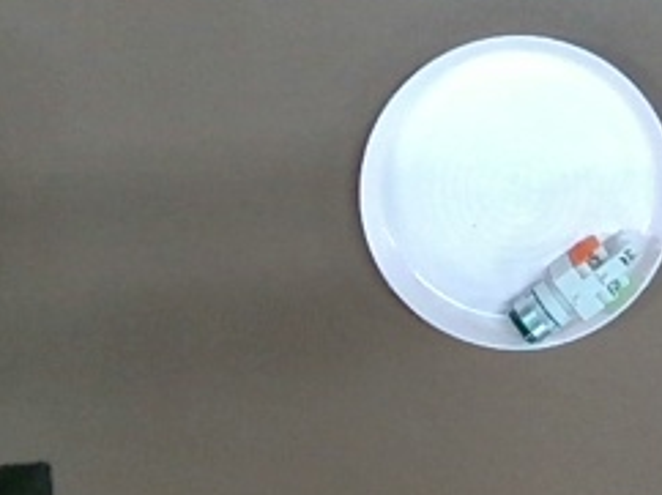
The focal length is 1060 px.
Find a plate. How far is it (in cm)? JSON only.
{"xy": [515, 151], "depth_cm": 63.0}
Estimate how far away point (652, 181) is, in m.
0.62
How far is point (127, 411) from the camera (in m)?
0.65
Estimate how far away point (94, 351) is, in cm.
64.8
